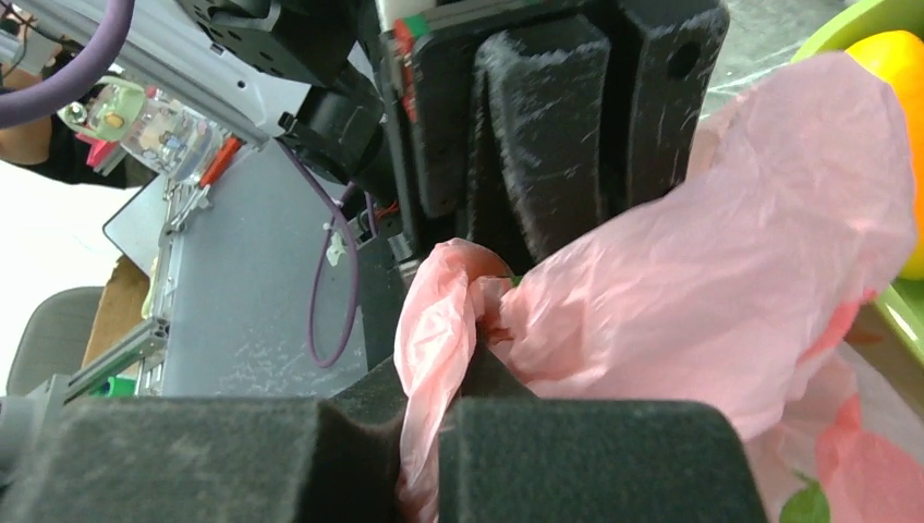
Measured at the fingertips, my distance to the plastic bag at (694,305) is 75mm.
